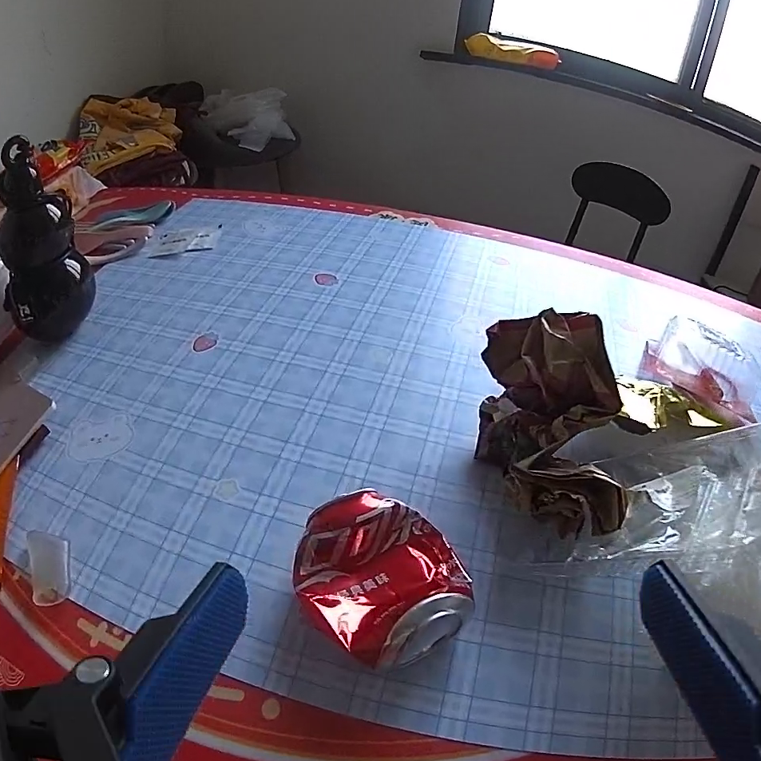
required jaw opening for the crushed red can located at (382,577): 10 centimetres
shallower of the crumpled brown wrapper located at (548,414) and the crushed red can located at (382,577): the crushed red can
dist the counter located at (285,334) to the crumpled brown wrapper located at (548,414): 26 centimetres
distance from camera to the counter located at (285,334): 45 centimetres
